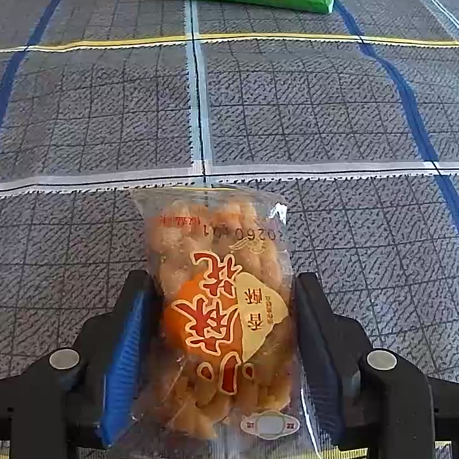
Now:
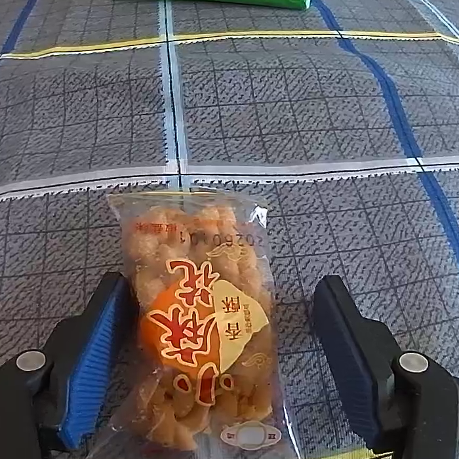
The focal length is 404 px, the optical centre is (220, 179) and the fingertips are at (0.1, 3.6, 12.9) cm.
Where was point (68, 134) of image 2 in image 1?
[94, 126]
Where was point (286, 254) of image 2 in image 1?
[306, 248]
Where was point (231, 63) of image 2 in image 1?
[256, 64]
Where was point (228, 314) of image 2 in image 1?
[250, 305]
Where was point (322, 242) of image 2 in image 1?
[341, 237]
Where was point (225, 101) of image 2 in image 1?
[250, 102]
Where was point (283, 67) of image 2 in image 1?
[306, 70]
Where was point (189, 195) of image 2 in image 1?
[212, 191]
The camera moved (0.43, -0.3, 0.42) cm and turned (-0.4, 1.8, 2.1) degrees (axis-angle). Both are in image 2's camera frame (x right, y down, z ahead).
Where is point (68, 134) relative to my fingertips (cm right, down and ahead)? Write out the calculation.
Match in image 1: (94, 126)
Lens distortion: too large to triangulate
Estimated depth ≈ 16.9 cm
Right of the camera ≈ -6.7 cm
Down from the camera ≈ -2.0 cm
From the fingertips = (right, down, depth) - fingertips = (-6.7, -2.0, 16.9) - (0.1, 3.6, 12.9) = (-6.8, -5.6, 4.0) cm
Would the fingertips close on that exact spot? no
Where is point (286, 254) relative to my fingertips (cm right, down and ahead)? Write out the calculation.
Match in image 1: (306, 248)
Lens distortion: too large to triangulate
Estimated depth ≈ 13.5 cm
Right of the camera = (x - centre x) · depth / focal length = (286 - 220) · 13.5 / 404 = 2.2 cm
Down from the camera = (y - centre y) · depth / focal length = (254 - 179) · 13.5 / 404 = 2.5 cm
From the fingertips = (right, down, depth) - fingertips = (2.2, 2.5, 13.5) - (0.1, 3.6, 12.9) = (2.1, -1.1, 0.6) cm
Would the fingertips close on that exact spot? maybe
